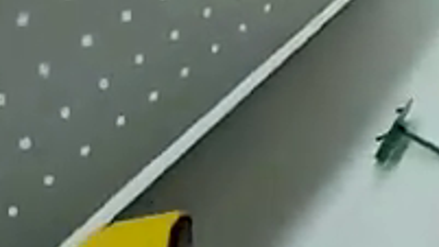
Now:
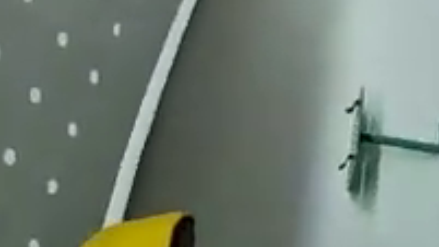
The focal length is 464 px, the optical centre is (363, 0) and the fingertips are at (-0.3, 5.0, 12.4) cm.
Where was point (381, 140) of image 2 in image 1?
[412, 136]
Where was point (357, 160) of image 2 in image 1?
[389, 141]
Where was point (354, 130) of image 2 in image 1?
[396, 119]
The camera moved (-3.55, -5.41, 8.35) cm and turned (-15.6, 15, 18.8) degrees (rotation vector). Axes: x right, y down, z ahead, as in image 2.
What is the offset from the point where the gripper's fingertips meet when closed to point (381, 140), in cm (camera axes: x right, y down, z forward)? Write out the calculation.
Same point in image 1: (412, 136)
Lens distortion: small
Corrected for the turn = (412, 136) rotated by (15.6, -15, -18.8) degrees = (311, 5)
Disparity in y = 5 − 140 = -135 px
Pixels from centre = 5 − 0 = 5 px
Depth = (focal length × move down − pixels from centre × move ahead) / disparity = (464 × (-5.41) − 5 × 8.35) / (-135) = (-2510.24 − 41.75) / (-135) = -2551.99 / (-135) = 18.9 cm
Right of the camera ≈ 0.7 cm
Down from the camera ≈ 5.9 cm
Offset = (right, down, depth) − fingertips = (0.7, 5.9, 18.9) − (-0.3, 5.0, 12.4) = (1.0, 0.9, 6.5) cm
Between the fingers? no
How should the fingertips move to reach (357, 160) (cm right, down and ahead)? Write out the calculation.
Same point in image 1: (389, 141)
Lens distortion: small
Corrected for the turn = (389, 141) rotated by (15.6, -15, -18.8) degrees = (292, 17)
Disparity in y = 17 − 160 = -143 px
Pixels from centre = 17 − 0 = 17 px
Depth = (focal length × move down − pixels from centre × move ahead) / disparity = (464 × (-5.41) − 17 × 8.35) / (-143) = (-2510.24 − 141.95) / (-143) = -2652.19 / (-143) = 18.5 cm
Right of the camera ≈ -0.3 cm
Down from the camera ≈ 6.7 cm
Offset = (right, down, depth) − fingertips = (-0.3, 6.7, 18.5) − (-0.3, 5.0, 12.4) = (0.0, 1.7, 6.1) cm
Between the fingers? no
